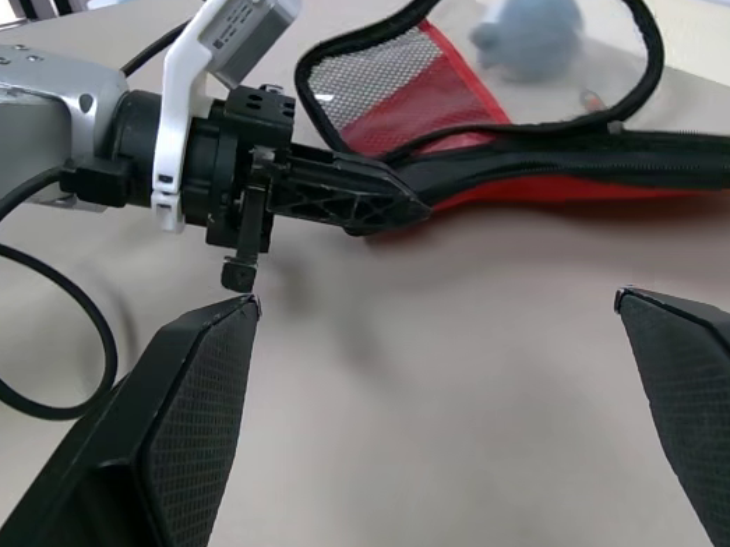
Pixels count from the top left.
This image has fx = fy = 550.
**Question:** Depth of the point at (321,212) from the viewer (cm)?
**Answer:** I'd say 25.3 centimeters.

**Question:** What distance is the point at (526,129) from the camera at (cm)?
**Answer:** Close to 34.0 centimeters.

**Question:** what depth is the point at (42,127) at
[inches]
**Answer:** Around 8.4 inches.

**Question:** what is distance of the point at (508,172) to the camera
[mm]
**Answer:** Maybe 303 millimeters.

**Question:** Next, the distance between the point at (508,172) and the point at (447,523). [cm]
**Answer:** roughly 18.6 centimeters

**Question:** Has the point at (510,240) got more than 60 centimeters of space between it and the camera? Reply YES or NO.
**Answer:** NO

